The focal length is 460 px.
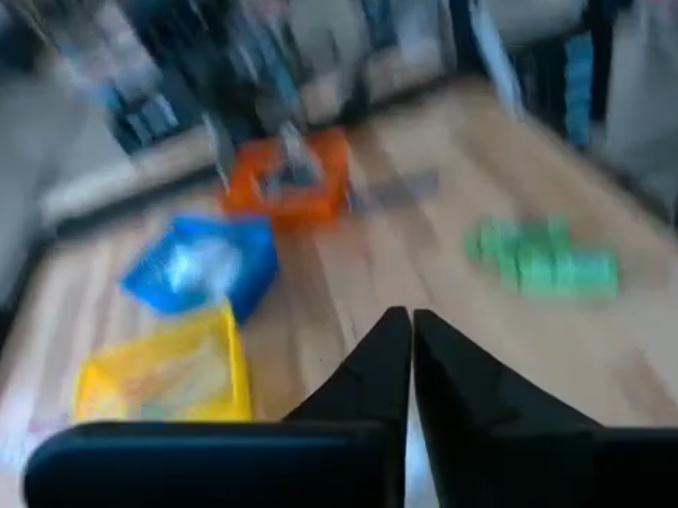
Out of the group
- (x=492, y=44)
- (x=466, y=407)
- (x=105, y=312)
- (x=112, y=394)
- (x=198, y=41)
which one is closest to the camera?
(x=466, y=407)

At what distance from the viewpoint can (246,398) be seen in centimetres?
40.5

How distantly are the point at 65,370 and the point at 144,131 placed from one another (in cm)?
28.1

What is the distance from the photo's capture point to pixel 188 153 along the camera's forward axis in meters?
0.797

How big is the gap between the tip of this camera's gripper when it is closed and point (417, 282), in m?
0.354

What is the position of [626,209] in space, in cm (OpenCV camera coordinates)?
(28.7, -4.4, 43.6)

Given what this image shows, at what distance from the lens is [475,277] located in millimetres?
439

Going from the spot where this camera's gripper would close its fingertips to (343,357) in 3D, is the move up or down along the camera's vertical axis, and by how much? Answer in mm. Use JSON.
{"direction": "down", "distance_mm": 76}

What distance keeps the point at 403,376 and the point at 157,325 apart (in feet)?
1.692

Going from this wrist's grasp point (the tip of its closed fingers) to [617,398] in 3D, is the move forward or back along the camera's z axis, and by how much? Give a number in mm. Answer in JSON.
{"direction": "forward", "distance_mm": 211}

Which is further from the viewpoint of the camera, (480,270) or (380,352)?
(480,270)

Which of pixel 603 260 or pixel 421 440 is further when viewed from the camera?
pixel 603 260

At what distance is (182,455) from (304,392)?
39.2 centimetres

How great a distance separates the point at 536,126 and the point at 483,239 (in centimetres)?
23.3

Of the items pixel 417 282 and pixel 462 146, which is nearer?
pixel 417 282

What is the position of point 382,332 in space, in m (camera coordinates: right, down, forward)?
(0.009, 0.015, 0.089)

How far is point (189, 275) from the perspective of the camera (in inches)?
19.27

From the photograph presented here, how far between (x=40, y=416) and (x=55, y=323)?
0.464ft

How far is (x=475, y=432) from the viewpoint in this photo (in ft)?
0.200

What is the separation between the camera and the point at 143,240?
26.49 inches

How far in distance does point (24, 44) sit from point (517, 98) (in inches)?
192.14

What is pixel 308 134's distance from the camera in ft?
2.327

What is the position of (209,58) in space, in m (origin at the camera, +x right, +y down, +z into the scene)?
(-0.129, -0.197, 0.469)

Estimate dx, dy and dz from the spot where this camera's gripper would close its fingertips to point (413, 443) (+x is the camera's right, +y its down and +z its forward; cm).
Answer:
(3.8, 12.2, 22.9)

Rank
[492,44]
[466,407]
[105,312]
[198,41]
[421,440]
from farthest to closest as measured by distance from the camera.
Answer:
[492,44] > [105,312] > [198,41] > [421,440] > [466,407]

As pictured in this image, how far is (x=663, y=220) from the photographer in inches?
16.23

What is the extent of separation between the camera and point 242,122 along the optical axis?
67.3 cm
